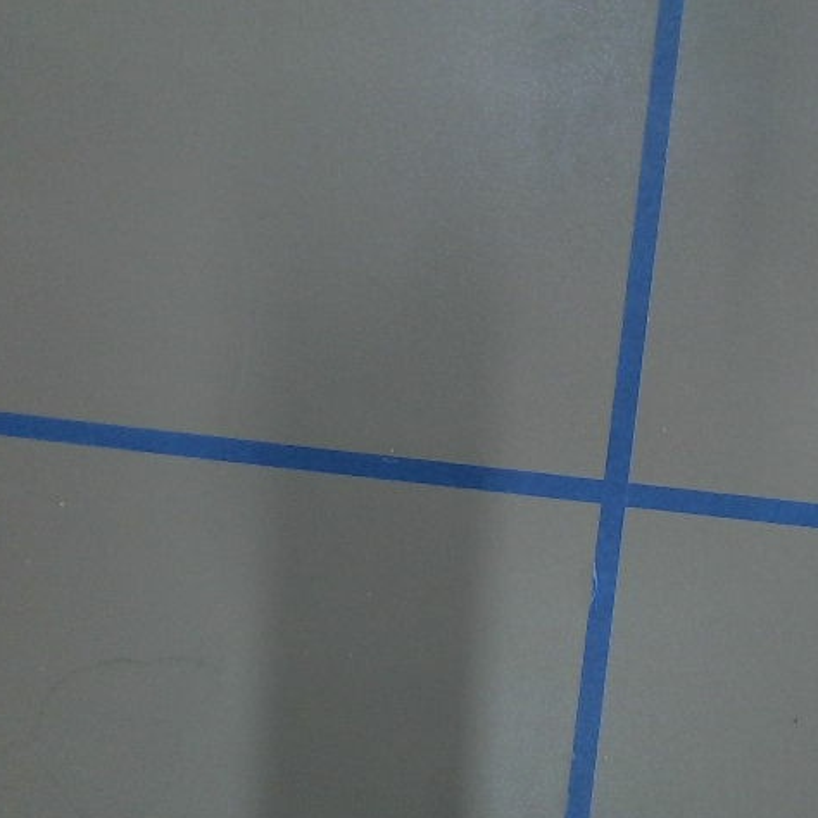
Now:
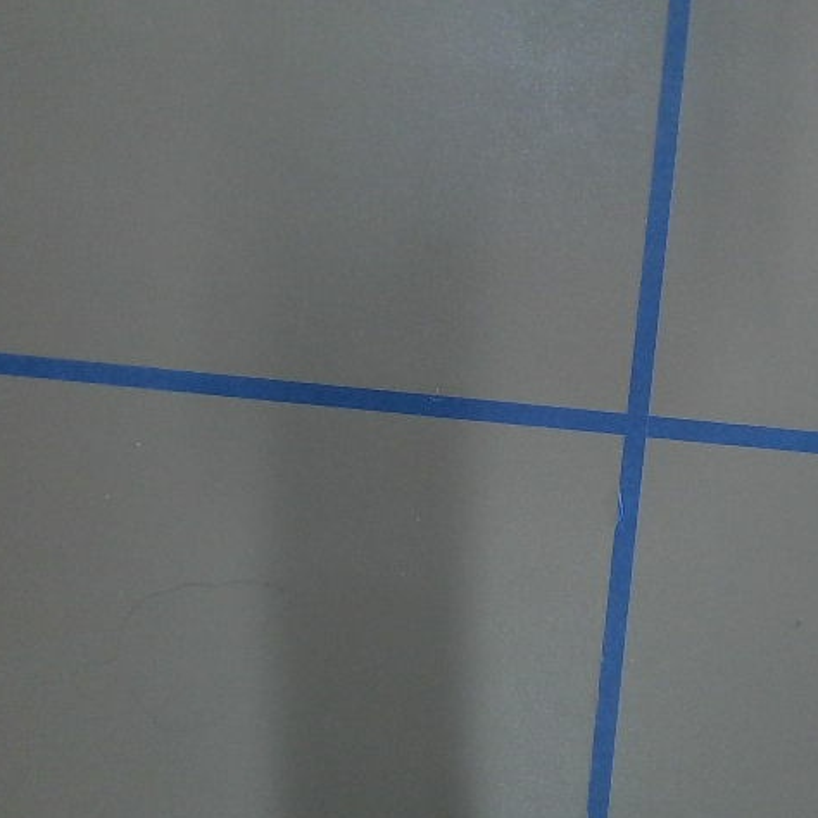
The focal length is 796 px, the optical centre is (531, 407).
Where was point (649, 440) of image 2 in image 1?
[628, 510]
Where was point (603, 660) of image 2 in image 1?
[573, 756]
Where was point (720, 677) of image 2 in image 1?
[706, 778]
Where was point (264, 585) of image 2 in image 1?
[199, 664]
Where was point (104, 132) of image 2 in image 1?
[33, 161]
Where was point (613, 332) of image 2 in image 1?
[590, 388]
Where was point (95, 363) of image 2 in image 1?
[19, 415]
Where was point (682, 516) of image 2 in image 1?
[665, 597]
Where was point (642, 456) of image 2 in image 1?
[620, 528]
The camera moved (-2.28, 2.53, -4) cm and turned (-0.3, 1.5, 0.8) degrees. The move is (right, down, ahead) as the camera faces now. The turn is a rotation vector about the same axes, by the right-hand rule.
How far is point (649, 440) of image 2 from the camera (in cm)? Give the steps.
In image 1: (628, 510)
Lens distortion: small
With the camera's turn undone = (628, 510) rotated by (0.3, -1.5, -0.8) degrees = (608, 504)
Shift in y = 504 - 440 = 64 px
Pixels from centre = 504 - 407 = 97 px
Depth = (focal length * move down - pixels from centre * move ahead) / shift = (796 * 2.53 - 97 * (-4)) / 64 = (2013.88 - (-388)) / 64 = 2401.88 / 64 = 37.5 cm
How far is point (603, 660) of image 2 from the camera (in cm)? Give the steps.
In image 1: (573, 756)
Lens distortion: small
With the camera's turn undone = (573, 756) rotated by (0.3, -1.5, -0.8) degrees = (557, 750)
Shift in y = 750 - 660 = 90 px
Pixels from centre = 750 - 407 = 343 px
Depth = (focal length * move down - pixels from centre * move ahead) / shift = (796 * 2.53 - 343 * (-4)) / 90 = (2013.88 - (-1372)) / 90 = 3385.88 / 90 = 37.6 cm
